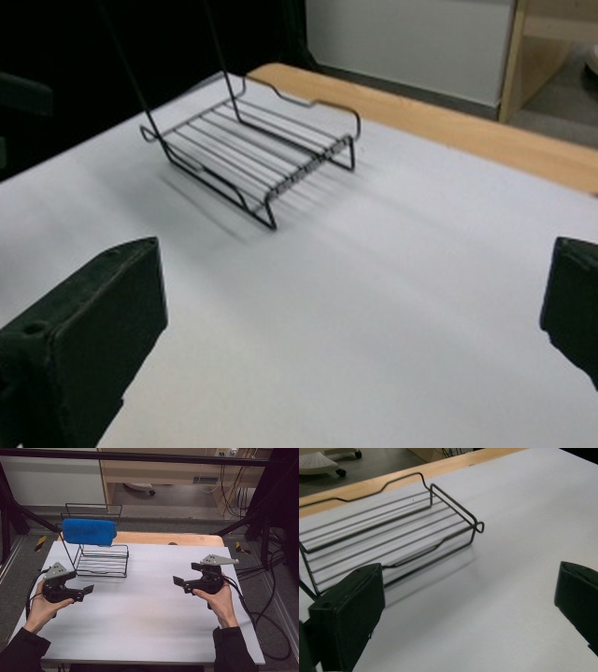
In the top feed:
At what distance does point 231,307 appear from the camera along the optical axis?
31.4cm

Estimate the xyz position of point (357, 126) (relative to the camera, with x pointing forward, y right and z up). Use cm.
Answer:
(44.8, 6.6, 10.9)

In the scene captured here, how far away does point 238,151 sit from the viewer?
1.555 ft

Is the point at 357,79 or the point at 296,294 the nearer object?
the point at 296,294

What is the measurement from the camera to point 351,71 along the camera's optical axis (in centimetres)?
178.8

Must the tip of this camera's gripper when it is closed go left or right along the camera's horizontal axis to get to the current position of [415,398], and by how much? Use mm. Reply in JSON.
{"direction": "right", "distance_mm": 56}

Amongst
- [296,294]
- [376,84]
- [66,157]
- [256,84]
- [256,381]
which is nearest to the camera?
[256,381]

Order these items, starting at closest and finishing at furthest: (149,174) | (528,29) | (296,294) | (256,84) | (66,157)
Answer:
(296,294) < (149,174) < (66,157) < (256,84) < (528,29)

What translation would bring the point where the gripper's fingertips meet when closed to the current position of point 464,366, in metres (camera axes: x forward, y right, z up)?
(0.135, 0.089, -0.082)

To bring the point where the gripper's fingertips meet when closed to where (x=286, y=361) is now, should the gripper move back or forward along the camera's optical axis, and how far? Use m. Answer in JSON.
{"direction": "forward", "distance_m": 0.160}

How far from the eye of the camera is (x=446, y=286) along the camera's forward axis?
29.1 centimetres

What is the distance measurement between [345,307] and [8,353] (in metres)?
0.251

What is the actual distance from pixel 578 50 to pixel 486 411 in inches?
82.49

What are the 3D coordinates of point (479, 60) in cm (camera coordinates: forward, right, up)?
(136.2, 61.9, 56.1)

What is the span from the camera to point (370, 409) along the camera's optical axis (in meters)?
0.239

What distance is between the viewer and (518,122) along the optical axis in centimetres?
145.7

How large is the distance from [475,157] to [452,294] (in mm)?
168

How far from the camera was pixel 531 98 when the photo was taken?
1.557 m

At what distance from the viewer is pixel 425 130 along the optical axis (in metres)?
0.471

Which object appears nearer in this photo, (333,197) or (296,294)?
(296,294)

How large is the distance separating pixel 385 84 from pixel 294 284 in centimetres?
157.3

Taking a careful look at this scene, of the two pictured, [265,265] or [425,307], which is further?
[265,265]

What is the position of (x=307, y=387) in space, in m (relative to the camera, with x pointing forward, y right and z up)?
(0.257, 0.006, -0.103)

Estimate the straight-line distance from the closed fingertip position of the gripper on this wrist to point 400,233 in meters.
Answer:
0.235

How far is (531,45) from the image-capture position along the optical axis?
1.338 metres

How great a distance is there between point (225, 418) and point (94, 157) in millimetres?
404

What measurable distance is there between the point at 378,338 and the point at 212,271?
0.494 ft
